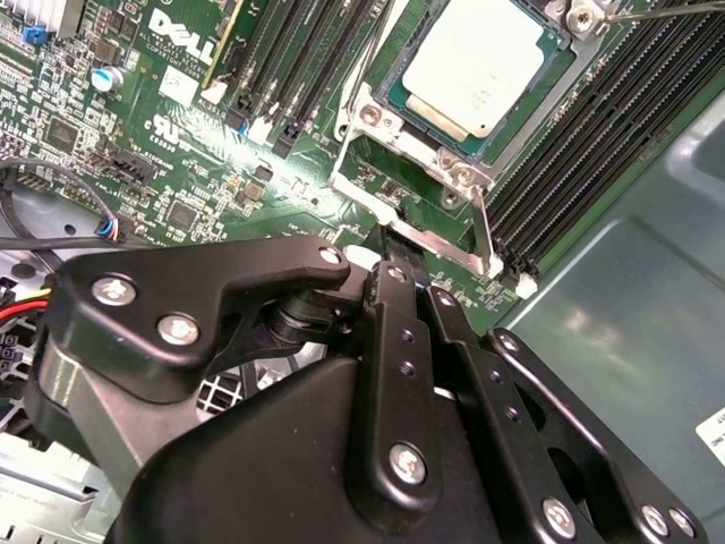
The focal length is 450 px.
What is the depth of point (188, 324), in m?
0.07
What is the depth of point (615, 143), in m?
0.19
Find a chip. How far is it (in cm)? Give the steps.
Pixel: (61, 136)
Opposite edges: (48, 131), (76, 140)
Apparent size = sqrt((76 - 48)**2 + (140 - 131)**2) = 29 px
Physical size ~ 1.2 cm
Distance from the camera = focal length * physical size / apparent size = 450 * 1.2 / 29 = 18.6 cm
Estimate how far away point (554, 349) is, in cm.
19.4
